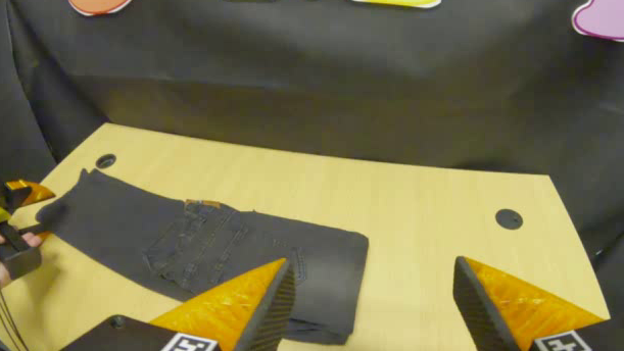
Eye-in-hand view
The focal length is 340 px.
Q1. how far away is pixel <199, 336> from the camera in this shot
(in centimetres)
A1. 9.3 centimetres.

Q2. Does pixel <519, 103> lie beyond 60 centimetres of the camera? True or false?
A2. False.

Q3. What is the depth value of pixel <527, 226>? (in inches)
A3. 20.5 inches.

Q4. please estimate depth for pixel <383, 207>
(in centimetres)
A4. 57.3 centimetres.

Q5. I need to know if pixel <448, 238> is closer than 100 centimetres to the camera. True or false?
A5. True.

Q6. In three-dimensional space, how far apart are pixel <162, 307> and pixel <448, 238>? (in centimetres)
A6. 47.6 centimetres.

